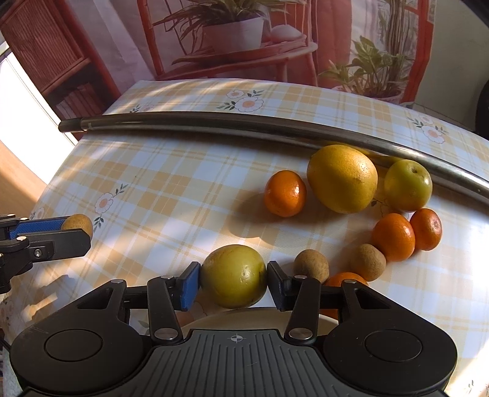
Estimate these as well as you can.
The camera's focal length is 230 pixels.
Input: Relative to where the smooth yellow-green fruit at (233, 273) is in the frame, is the green apple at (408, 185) up or down?
Output: Up.
Input: From the camera's view, does the smooth yellow-green fruit at (233, 273) sit to the right or to the left of the green apple?
Output: Left.
Input: Is the smooth yellow-green fruit at (233, 273) under 0.017 m wide? Return a boolean.
Output: False
